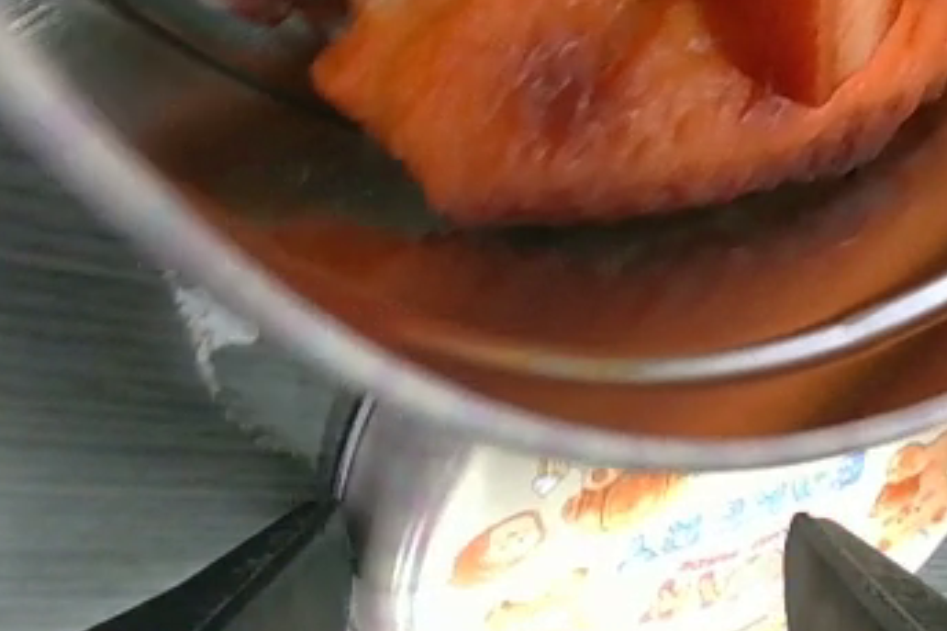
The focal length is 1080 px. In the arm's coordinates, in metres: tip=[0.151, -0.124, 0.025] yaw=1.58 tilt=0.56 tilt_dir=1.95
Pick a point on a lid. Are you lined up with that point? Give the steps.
Lid: at (557, 610)
Spot straight below the gripper: (550, 512)
Gap right in the picture ≈ 0.001 m
Gap up in the picture ≈ -0.022 m
Picture right, in the arm's axes = (cos(yaw), sin(yaw)) = (cos(1.58), sin(1.58)) = (-0.009, 1.000)
Picture up, in the arm's axes = (-sin(yaw), cos(yaw)) = (-1.000, -0.009)
Move = gap right × picture right + gap up × picture up = 0.001 × (-0.009, 1.000) + (-0.022) × (-1.000, -0.009) = (0.022, 0.001) m
New position = tip + move = (0.151, -0.124) + (0.022, 0.001) = (0.173, -0.123) m
Distance to move = √(0.022² + 0.001²) = 0.022 m
Lined up (within 0.02 m)? 0.022 ≥ 0.02, so no
